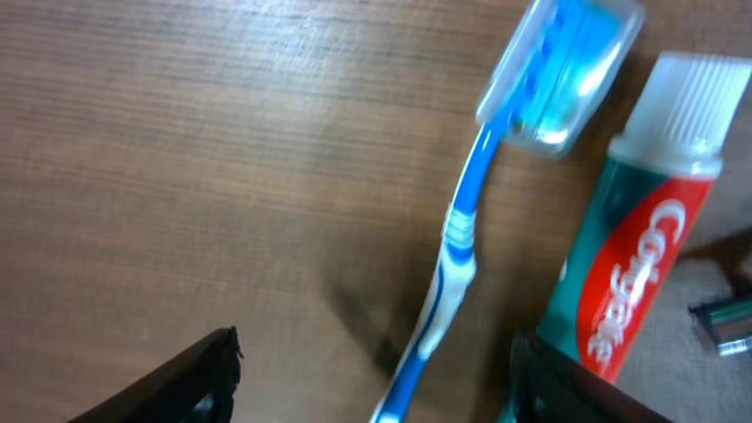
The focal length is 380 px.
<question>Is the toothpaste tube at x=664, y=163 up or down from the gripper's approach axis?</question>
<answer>up</answer>
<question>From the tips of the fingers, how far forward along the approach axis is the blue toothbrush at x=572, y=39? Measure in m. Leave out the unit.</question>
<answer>0.023</answer>
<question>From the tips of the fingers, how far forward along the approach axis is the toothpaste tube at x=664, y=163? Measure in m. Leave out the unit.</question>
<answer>0.006</answer>
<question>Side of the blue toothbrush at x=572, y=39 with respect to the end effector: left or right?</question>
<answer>right</answer>
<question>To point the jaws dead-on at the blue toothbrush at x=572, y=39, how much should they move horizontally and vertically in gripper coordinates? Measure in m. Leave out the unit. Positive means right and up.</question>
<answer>0.045, 0.070</answer>
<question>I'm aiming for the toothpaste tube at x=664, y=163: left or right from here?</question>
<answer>right</answer>
